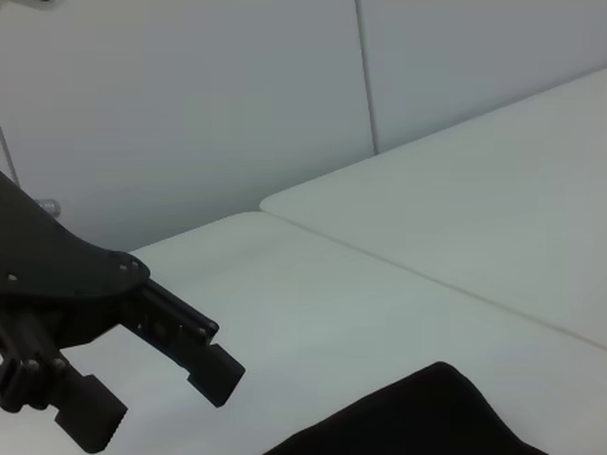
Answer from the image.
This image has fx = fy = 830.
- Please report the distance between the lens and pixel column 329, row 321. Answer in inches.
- approx. 23.8 inches
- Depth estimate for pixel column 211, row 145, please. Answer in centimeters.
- approx. 88.3 centimeters
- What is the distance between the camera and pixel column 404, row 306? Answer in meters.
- approx. 0.608 meters
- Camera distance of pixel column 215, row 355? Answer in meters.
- approx. 0.367 meters
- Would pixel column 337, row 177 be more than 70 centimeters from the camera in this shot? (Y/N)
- Y
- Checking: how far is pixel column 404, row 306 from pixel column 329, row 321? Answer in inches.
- approx. 2.2 inches
